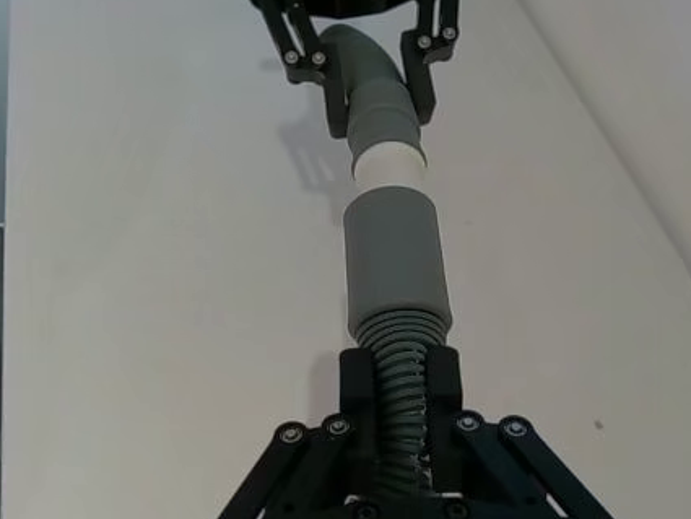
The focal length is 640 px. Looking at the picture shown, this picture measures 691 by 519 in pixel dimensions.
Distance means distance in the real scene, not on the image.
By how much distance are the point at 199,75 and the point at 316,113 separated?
0.258 feet

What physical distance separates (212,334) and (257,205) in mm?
88

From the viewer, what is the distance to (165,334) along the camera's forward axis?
1.005ft

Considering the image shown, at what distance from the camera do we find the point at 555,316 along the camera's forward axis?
15.55 inches

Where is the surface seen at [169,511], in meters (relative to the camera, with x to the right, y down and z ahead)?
(-0.070, 0.101, 0.255)

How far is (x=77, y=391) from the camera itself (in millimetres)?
278

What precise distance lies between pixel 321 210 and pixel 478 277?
4.27 inches

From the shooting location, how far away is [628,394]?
1.211 feet

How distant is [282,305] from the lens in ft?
1.091

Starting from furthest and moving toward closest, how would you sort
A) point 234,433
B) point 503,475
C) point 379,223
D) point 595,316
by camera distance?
point 595,316 > point 234,433 > point 379,223 > point 503,475

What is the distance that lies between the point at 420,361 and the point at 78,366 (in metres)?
0.183

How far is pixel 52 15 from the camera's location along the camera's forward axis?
422 millimetres

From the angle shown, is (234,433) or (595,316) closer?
(234,433)

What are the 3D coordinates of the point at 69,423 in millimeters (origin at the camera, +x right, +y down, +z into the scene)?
(-115, 68, 267)

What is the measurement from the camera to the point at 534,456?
0.138 meters

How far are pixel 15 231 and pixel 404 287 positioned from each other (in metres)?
0.231

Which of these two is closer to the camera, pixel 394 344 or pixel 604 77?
pixel 394 344

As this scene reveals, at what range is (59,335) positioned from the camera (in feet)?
0.958

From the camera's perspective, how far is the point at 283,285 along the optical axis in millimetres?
339

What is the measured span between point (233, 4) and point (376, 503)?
1.422ft

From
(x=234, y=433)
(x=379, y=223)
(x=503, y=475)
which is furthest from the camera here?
(x=234, y=433)

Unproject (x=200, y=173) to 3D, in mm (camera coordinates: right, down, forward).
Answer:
(-83, -49, 373)

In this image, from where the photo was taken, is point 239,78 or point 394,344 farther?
point 239,78
